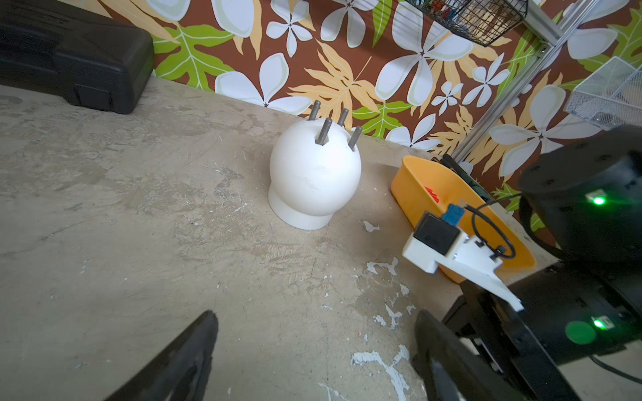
how wide the white dome is?
Answer:
Somewhere near 10.9cm.
Checking: how far is the protruding screws from my camera right now?
Answer:
The depth is 24.0cm.
